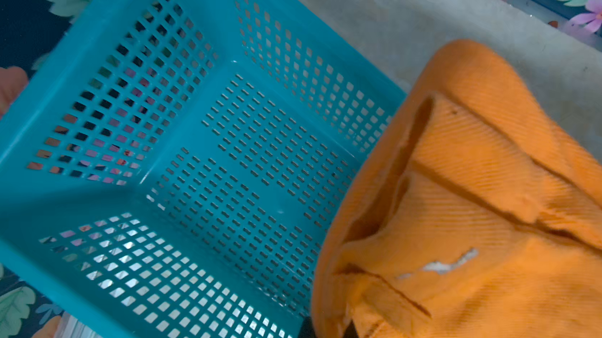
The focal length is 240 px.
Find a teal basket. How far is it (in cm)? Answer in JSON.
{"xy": [190, 132], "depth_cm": 27.2}
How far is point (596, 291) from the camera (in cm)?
11.8
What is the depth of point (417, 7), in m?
0.30
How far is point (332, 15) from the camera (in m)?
0.29
